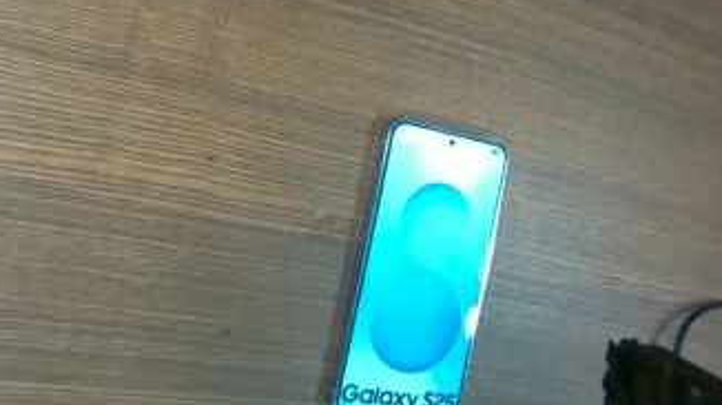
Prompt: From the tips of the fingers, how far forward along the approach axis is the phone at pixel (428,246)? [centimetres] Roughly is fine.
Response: 22

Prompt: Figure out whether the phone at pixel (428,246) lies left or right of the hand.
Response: right

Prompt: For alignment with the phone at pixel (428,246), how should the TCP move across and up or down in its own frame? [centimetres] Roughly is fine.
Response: 7 to the right and 14 down

